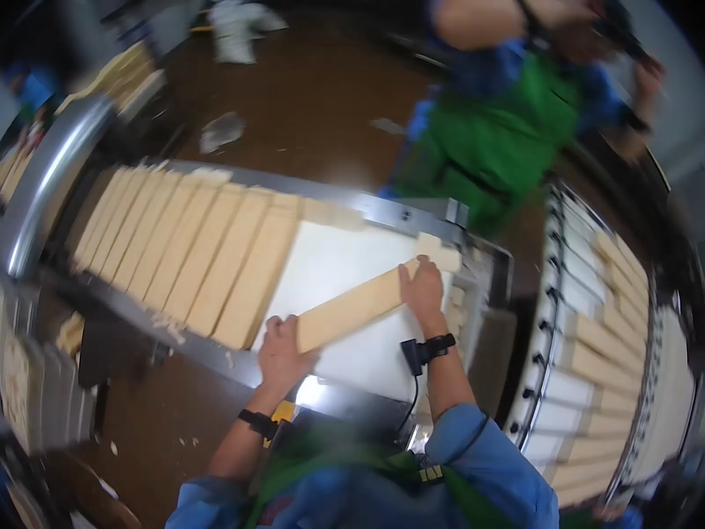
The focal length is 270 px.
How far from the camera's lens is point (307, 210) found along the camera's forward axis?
0.65 m

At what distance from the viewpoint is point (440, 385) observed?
42.2 centimetres

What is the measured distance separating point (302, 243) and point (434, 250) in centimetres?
31.5

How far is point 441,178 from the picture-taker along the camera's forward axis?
0.70m

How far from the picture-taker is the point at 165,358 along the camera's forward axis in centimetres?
137.4

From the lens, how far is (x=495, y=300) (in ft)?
5.33

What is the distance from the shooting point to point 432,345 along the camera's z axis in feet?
1.51

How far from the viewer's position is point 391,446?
54.9 centimetres

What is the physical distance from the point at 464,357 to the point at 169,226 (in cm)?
120.2

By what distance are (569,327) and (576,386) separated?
20.5cm

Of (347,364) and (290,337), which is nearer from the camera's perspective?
(290,337)

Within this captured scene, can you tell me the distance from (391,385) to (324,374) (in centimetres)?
15.1

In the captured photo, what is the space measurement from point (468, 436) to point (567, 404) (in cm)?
61.0

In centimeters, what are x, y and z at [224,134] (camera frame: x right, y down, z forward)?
(-91.5, -95.1, 164.1)

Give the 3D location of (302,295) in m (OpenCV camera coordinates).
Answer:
(-0.111, 0.067, 0.592)

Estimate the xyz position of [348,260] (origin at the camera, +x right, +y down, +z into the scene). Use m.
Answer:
(-0.010, -0.009, 0.616)

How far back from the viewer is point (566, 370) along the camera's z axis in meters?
0.55

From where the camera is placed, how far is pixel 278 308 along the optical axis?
589 millimetres

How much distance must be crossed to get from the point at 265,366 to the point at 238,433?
14.5 centimetres
